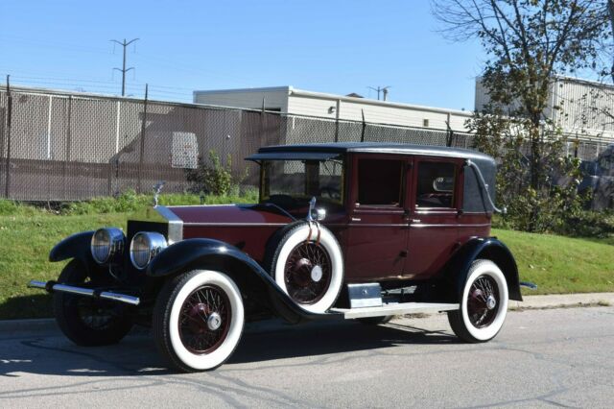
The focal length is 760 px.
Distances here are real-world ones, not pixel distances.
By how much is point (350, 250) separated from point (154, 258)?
83.1 inches

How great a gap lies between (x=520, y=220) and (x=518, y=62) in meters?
3.72

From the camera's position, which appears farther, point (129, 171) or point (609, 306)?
point (129, 171)

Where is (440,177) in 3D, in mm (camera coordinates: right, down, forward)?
(1457, -298, 8320)

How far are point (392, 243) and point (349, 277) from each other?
0.62 meters

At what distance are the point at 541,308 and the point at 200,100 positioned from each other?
1785cm

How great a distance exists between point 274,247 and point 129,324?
6.29 feet

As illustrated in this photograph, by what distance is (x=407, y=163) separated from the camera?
7.95m

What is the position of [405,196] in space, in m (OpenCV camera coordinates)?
(1.02, -0.08, 7.93)

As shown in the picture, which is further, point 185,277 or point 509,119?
point 509,119

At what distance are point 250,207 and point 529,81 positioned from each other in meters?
12.1

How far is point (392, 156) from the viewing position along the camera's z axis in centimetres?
781

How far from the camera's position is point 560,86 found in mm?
19328

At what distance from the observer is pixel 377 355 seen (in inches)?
299

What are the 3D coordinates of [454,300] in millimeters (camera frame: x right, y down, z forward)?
(1574, 1020, 8172)

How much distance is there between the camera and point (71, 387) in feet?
19.3

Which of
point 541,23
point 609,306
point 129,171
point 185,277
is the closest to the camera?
point 185,277

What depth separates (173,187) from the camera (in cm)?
1590

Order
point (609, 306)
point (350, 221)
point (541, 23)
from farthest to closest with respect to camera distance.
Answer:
point (541, 23)
point (609, 306)
point (350, 221)

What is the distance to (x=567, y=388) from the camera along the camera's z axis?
21.2 ft

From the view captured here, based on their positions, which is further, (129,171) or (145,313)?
(129,171)

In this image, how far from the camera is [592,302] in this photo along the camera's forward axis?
11914mm

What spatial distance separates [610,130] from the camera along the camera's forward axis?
29.8 metres
